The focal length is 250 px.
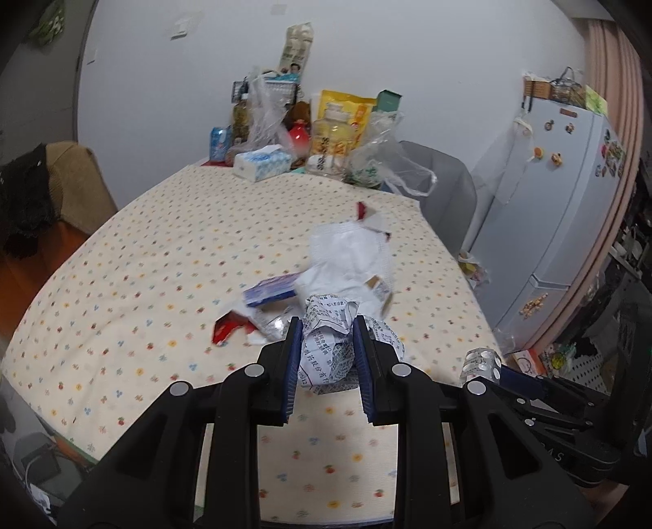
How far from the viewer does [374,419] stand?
6.5cm

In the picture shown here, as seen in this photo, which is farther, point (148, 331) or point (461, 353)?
point (461, 353)

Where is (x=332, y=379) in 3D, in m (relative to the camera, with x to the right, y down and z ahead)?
(0.003, 0.055, 0.107)

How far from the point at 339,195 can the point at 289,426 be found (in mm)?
541

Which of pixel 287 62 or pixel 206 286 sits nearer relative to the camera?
pixel 206 286

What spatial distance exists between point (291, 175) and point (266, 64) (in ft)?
2.22

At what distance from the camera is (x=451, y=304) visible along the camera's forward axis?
345 millimetres

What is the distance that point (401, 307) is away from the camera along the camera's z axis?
0.32 meters

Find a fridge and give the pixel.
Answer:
[550,211]

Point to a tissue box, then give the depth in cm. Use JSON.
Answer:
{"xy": [263, 162], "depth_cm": 57.5}

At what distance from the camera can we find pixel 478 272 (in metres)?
1.23

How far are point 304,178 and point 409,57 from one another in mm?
839

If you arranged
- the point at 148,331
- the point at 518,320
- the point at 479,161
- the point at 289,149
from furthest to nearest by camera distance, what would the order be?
the point at 479,161 > the point at 518,320 > the point at 289,149 > the point at 148,331

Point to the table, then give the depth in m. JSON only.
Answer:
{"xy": [134, 252], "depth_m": 0.296}

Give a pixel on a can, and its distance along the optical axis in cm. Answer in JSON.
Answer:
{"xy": [220, 142], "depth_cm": 66.2}

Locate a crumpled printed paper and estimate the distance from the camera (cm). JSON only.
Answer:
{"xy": [328, 337], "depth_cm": 11.7}

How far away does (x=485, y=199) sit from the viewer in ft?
3.91

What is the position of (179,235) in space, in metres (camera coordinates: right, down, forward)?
(-0.234, -0.041, 0.353)

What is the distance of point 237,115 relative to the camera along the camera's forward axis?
0.74 metres

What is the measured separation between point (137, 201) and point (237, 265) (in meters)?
0.32

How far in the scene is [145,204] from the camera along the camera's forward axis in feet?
1.35

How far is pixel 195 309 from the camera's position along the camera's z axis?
249mm

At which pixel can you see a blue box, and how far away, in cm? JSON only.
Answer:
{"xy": [271, 289], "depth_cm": 24.1}
